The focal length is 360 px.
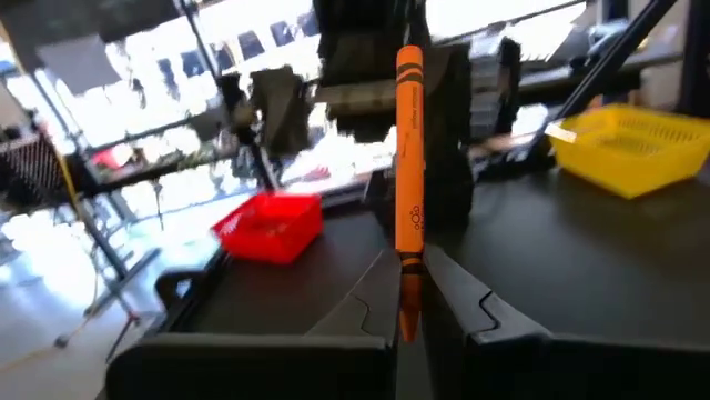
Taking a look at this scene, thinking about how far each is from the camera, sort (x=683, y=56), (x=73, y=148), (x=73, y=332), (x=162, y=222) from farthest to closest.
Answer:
1. (x=162, y=222)
2. (x=73, y=332)
3. (x=73, y=148)
4. (x=683, y=56)

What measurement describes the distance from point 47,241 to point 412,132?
4.261 meters

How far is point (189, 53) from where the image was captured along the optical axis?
9.790 feet

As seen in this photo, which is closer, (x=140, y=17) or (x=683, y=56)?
(x=683, y=56)

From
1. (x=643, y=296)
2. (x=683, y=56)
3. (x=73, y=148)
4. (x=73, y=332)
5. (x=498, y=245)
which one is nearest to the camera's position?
(x=643, y=296)

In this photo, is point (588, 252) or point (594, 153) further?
point (594, 153)

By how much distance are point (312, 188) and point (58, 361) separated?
222.0 centimetres

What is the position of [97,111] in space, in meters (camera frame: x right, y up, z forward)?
(-2.233, 0.784, 3.037)

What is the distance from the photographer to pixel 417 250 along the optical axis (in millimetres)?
99

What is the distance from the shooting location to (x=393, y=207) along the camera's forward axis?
49.2 centimetres

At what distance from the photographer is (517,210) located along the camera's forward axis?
1.513 feet

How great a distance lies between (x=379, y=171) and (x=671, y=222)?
0.367m

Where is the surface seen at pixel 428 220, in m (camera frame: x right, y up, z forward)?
(0.098, -0.024, 0.497)

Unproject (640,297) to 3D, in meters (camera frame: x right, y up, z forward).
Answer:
(0.235, -0.078, 0.296)

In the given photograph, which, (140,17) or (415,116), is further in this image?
(140,17)

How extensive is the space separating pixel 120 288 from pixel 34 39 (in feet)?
6.793

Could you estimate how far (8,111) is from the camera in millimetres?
2770

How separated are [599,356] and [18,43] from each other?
4.015m

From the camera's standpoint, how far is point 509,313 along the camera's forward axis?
0.213 ft

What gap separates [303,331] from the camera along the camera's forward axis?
1.232 ft

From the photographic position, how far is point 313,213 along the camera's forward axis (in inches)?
21.06

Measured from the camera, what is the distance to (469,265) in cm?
39.5

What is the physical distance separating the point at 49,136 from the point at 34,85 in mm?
1686
